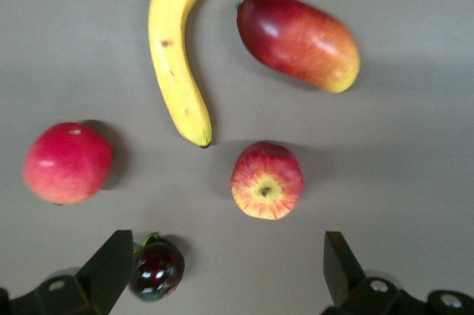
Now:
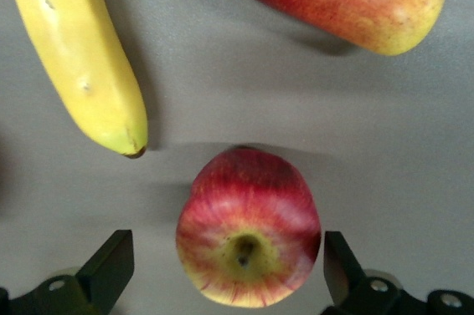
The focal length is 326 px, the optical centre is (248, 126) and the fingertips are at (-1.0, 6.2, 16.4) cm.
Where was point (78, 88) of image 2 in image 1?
[181, 112]
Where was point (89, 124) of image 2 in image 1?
[185, 129]
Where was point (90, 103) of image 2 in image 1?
[187, 119]
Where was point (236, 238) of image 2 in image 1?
[261, 183]
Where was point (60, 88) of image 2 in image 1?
[172, 112]
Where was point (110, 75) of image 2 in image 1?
[196, 105]
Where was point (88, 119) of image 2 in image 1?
[184, 127]
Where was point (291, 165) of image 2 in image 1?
[288, 150]
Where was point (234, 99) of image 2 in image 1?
[258, 115]
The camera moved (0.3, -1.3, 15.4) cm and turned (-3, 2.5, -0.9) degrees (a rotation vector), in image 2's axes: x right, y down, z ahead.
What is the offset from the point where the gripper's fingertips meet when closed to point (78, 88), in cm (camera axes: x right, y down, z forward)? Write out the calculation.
Match in image 1: (181, 112)
Lens distortion: small
With the camera's turn undone = (181, 112) rotated by (3, -2.5, 0.9) degrees = (166, 93)
Disparity in x = 166 - 78 = 88 px
Pixels from centre = 166 - 248 = -82 px
Depth = (focal length * move right - pixels from centre * move ahead) / disparity = (326 * 0.3 - (-82) * 15.4) / 88 = (97.8 - (-1262.8)) / 88 = 1360.6 / 88 = 15.5 cm
Right of the camera = (x - centre x) * depth / focal length = (78 - 248) * 15.5 / 326 = -8.1 cm
Down from the camera = (y - centre y) * depth / focal length = (88 - 126) * 15.5 / 326 = -1.8 cm
From the fingertips = (right, down, depth) - fingertips = (-8.1, -1.8, 15.5) - (-1.0, 6.2, 16.4) = (-7.1, -8.0, -0.9) cm
Between the fingers? no
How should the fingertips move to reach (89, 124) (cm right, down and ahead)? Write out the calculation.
Match in image 1: (185, 129)
Lens distortion: small
With the camera's turn undone = (185, 129) rotated by (3, -2.5, 0.9) degrees = (170, 111)
Disparity in x = 170 - 89 = 81 px
Pixels from centre = 170 - 248 = -78 px
Depth = (focal length * move right - pixels from centre * move ahead) / disparity = (326 * 0.3 - (-78) * 15.4) / 81 = (97.8 - (-1201.2)) / 81 = 1299 / 81 = 16.0 cm
Right of the camera = (x - centre x) * depth / focal length = (89 - 248) * 16.0 / 326 = -7.8 cm
Down from the camera = (y - centre y) * depth / focal length = (124 - 126) * 16.0 / 326 = -0.1 cm
From the fingertips = (right, down, depth) - fingertips = (-7.8, -0.1, 16.0) - (-1.0, 6.2, 16.4) = (-6.8, -6.3, -0.4) cm
Between the fingers? no
